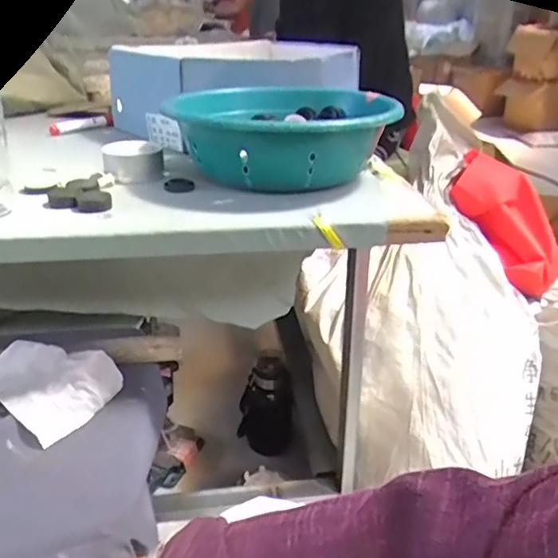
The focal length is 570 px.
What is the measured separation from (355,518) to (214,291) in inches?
19.87

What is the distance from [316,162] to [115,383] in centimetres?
30.5

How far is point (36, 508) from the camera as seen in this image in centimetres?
46.4

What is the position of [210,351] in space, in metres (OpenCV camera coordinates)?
(-0.171, 0.178, 1.414)

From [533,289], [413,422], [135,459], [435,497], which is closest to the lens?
[435,497]

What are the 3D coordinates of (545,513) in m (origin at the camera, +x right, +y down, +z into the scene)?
(0.115, 0.102, 0.248)

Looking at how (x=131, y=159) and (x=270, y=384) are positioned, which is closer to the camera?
(x=131, y=159)

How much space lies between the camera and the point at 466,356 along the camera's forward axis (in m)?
0.828

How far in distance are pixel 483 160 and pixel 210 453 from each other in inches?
31.78

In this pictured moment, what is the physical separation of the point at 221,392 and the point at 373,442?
21.97 inches

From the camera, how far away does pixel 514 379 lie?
867mm

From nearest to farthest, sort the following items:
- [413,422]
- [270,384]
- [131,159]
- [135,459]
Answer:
[135,459], [131,159], [413,422], [270,384]

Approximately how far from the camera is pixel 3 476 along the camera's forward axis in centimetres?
49.4

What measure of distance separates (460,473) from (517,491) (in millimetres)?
37

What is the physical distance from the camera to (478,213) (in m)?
1.110

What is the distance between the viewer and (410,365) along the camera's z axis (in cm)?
83.2

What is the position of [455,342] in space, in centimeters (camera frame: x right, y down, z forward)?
(25.4, 9.1, 82.3)

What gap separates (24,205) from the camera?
22.16 inches

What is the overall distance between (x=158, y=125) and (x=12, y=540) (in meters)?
0.558

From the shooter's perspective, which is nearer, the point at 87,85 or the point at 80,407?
the point at 80,407

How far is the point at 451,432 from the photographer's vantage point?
0.824 meters

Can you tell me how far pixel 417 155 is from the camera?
3.782 ft

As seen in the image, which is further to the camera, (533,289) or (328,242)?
(533,289)
